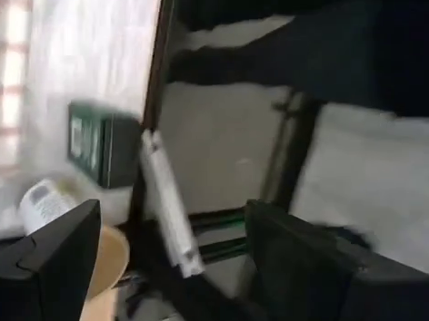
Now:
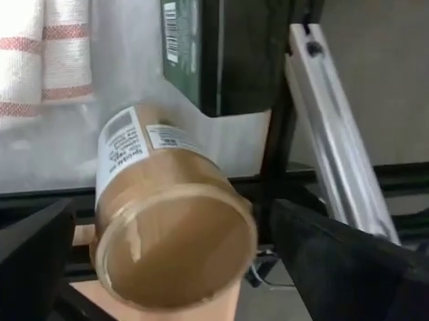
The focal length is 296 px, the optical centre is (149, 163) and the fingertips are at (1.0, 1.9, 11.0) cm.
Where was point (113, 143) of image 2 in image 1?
[40, 206]
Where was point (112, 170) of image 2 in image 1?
[39, 223]
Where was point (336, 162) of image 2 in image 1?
[167, 222]
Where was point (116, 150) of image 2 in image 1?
[46, 209]
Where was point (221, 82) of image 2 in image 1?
[109, 173]
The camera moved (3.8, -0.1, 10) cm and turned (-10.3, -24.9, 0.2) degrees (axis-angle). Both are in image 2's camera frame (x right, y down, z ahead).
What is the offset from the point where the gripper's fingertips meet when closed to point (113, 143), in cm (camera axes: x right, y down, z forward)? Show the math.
Match in image 1: (40, 206)
Lens distortion: small
With the camera's turn undone = (40, 206) rotated by (10.3, 24.9, -0.2) degrees = (174, 151)
Parallax in x = 174 - 113 = 61 px
Pixels from centre = 174 - 149 = 25 px
Depth = (focal length × move right - pixels from centre × move ahead) / parallax = (296 × 3.8 - 25 × 10) / 61 = (1124.8 - 250) / 61 = 874.8 / 61 = 14.3 cm
Right of the camera = (x - centre x) × depth / focal length = (113 - 149) × 14.3 / 296 = -1.7 cm
Down from the camera = (y - centre y) × depth / focal length = (143 - 163) × 14.3 / 296 = -1.0 cm
From the fingertips = (right, down, depth) - fingertips = (-1.7, -1.0, 14.3) - (1.0, 1.9, 11.0) = (-2.7, -2.9, 3.3) cm
Between the fingers? no
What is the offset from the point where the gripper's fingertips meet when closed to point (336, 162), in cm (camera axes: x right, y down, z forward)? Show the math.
Match in image 1: (167, 222)
Lens distortion: small
With the camera's turn undone = (167, 222) rotated by (10.3, 24.9, -0.2) degrees = (307, 171)
Parallax in x = 307 - 336 = -29 px
Pixels from centre = 307 - 149 = 158 px
Depth = (focal length × move right - pixels from centre × move ahead) / parallax = (296 × 3.8 - 158 × 10) / (-29) = (1124.8 - 1580) / (-29) = -455.2 / (-29) = 15.7 cm
Right of the camera ≈ 10.1 cm
Down from the camera ≈ 0.0 cm
From the fingertips = (right, down, depth) - fingertips = (10.1, 0.0, 15.7) - (1.0, 1.9, 11.0) = (9.1, -1.9, 4.7) cm
Between the fingers? no
